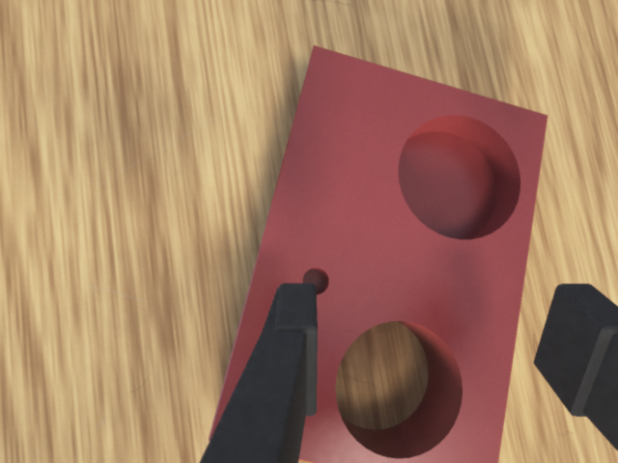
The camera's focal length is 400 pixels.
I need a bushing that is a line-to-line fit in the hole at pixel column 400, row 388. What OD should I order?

4.2 cm

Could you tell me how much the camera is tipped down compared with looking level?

79°

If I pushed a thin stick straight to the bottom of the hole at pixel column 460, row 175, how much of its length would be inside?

1.5 cm

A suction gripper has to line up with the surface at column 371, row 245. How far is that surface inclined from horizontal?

0°

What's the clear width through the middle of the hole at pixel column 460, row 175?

4.5 cm

